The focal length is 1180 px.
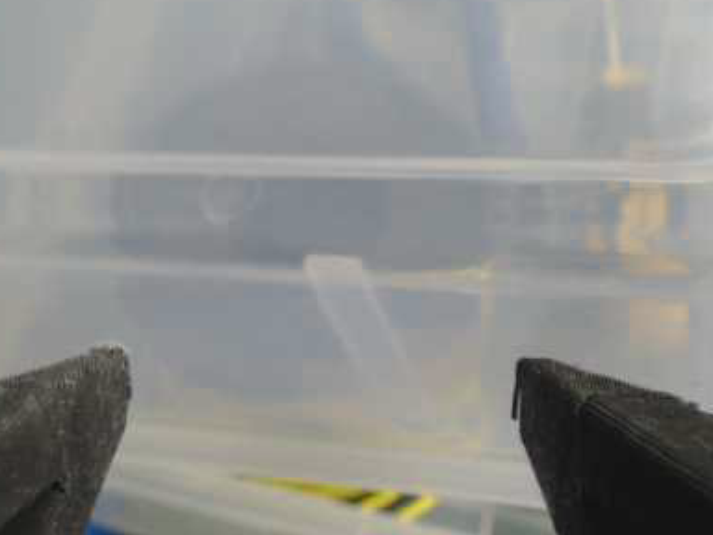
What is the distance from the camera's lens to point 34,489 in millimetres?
127

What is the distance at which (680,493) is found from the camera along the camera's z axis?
10.8cm

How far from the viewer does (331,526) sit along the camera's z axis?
0.24 meters

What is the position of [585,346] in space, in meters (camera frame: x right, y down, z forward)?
(0.063, 0.022, 0.329)

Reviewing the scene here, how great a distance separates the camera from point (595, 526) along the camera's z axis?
13.9 centimetres

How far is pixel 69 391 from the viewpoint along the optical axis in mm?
137

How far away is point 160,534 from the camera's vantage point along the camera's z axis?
0.29m

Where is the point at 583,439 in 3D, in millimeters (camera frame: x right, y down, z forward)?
(26, 20, 137)

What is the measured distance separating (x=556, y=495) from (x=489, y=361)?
0.18 meters

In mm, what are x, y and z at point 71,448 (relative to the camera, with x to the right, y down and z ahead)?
(-34, 22, 139)

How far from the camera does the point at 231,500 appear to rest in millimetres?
243

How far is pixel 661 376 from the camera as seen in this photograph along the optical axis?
1.054 feet

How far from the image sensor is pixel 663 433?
118mm
